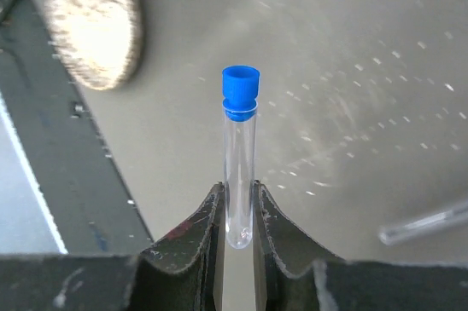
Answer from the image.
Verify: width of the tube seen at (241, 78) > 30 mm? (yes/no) No.
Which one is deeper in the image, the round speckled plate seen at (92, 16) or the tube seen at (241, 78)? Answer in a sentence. Of the tube seen at (241, 78) and the round speckled plate seen at (92, 16), the more distant from the viewpoint is the round speckled plate.
